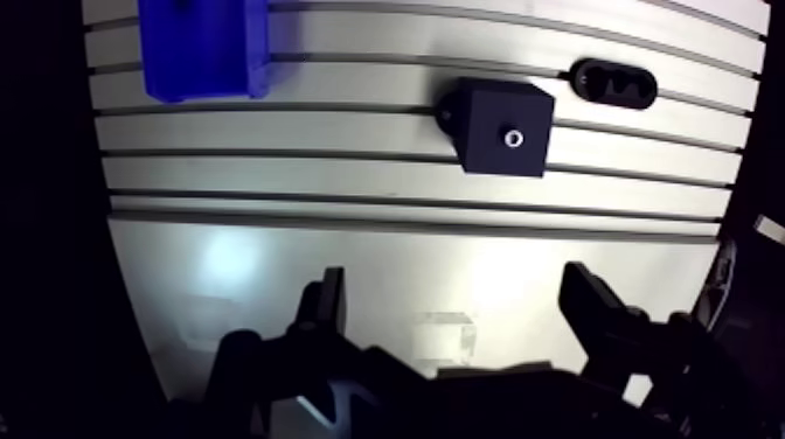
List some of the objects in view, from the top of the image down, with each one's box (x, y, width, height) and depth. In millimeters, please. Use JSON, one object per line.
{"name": "blue plastic bin", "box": [139, 0, 130, 103], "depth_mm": 395}
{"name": "black oval plastic part", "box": [569, 58, 89, 52], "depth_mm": 395}
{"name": "black box", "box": [436, 78, 119, 99], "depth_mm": 363}

